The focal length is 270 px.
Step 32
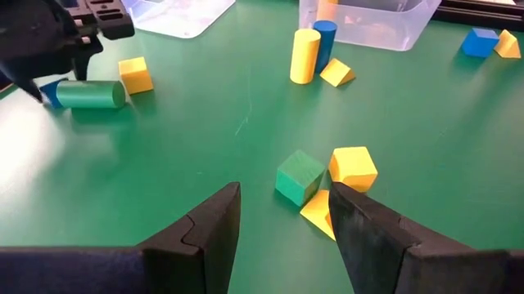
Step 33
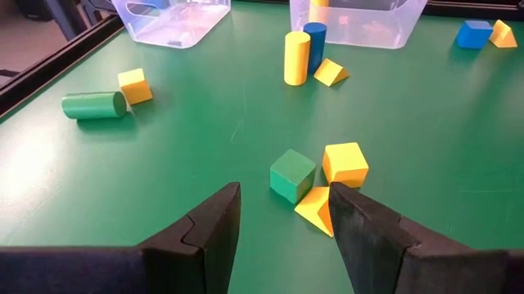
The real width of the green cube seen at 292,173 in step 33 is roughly 40 millimetres.
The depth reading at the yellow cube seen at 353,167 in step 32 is 223 millimetres.
